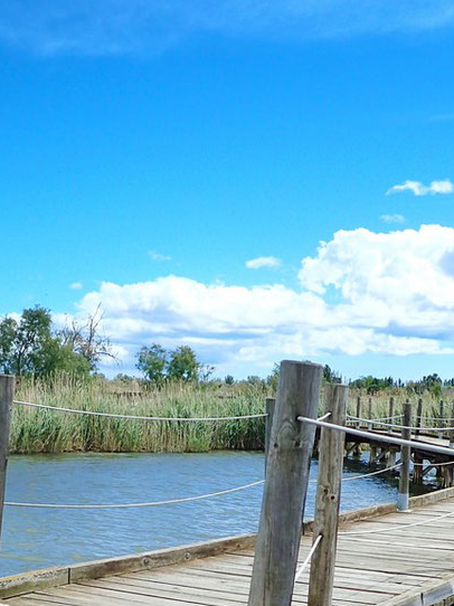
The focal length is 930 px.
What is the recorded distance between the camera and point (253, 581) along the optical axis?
2.50 m

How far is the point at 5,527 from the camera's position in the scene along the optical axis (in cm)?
1166

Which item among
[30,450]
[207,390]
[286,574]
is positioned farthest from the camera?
[207,390]

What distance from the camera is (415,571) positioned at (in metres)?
6.57

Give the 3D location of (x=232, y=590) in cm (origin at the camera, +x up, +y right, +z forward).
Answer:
(-184, 4, 581)

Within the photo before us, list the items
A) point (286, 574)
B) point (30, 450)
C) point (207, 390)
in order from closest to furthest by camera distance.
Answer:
point (286, 574) → point (30, 450) → point (207, 390)

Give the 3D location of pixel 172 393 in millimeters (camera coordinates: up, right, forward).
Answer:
(-2607, -1560, 26710)

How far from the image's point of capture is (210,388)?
97.0 ft

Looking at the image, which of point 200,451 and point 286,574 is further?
point 200,451

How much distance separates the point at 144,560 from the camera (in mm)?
6451

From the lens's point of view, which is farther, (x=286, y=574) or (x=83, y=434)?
(x=83, y=434)

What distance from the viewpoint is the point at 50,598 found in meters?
5.26

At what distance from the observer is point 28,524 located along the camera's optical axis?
12.1 metres

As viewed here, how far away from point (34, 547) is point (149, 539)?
1.52 m

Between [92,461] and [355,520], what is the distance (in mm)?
12578

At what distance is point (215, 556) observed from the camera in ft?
23.3

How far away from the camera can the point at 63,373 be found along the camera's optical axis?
1148 inches

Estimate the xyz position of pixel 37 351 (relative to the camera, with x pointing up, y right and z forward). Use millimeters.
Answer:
(-1696, -6529, 31964)

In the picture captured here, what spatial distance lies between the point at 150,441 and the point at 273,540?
2174cm

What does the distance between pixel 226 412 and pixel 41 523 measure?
14.2m

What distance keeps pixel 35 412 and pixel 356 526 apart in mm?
13630

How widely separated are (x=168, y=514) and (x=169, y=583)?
7.61 meters
